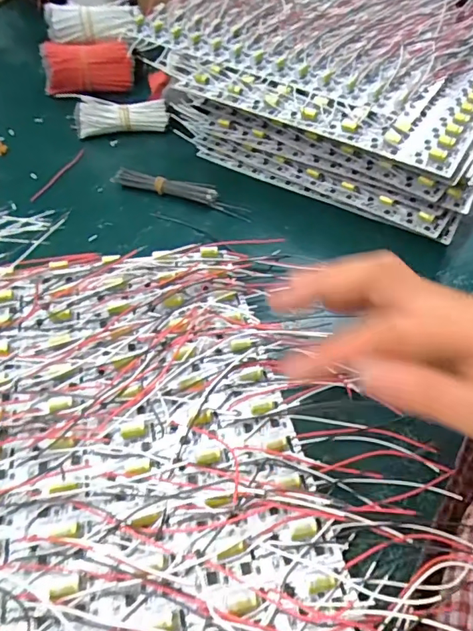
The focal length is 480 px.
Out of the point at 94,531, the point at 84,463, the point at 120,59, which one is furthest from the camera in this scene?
the point at 120,59

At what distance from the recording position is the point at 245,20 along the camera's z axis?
485 mm

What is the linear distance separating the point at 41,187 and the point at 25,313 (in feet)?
0.53

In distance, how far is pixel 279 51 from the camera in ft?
1.48

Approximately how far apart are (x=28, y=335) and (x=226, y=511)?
0.16m

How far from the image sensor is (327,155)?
0.41 m

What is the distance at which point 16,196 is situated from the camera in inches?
16.03

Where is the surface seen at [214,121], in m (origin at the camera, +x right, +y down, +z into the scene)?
(-0.021, -0.184, 0.460)

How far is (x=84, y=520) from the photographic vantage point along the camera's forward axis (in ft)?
0.73

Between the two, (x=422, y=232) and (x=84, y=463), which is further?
(x=422, y=232)

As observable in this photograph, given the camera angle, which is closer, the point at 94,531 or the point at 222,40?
the point at 94,531

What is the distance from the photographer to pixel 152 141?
1.624 feet

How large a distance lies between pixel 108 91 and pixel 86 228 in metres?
0.25

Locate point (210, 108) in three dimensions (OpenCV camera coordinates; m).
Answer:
(-0.024, -0.196, 0.459)

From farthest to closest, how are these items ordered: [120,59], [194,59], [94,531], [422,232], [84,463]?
[120,59] > [194,59] > [422,232] > [84,463] > [94,531]

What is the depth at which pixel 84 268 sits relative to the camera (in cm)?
33.3

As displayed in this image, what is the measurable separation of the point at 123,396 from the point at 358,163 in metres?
0.27

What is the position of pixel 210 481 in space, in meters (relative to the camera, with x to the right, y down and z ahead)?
(-0.013, 0.082, 0.240)

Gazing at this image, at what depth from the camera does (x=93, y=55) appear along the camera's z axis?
0.53 metres

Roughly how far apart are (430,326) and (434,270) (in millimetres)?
182

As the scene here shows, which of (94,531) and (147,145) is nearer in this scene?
(94,531)

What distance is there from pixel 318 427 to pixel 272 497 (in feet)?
0.17

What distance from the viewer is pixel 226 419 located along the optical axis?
10.41 inches
